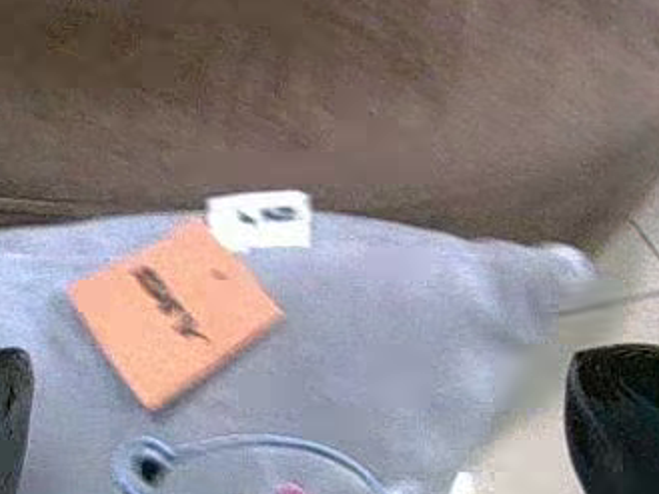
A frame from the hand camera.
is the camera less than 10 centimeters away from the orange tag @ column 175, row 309 no
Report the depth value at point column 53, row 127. approx. 27.7 centimeters
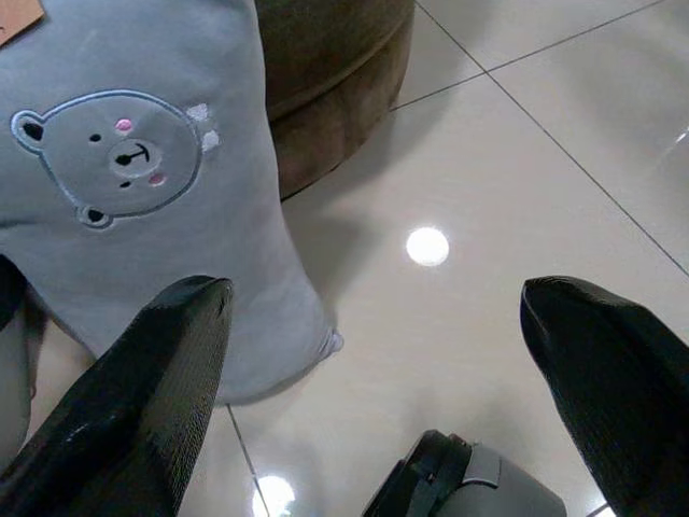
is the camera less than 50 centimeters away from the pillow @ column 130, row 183 yes
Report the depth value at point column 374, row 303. approx. 51.5 centimeters
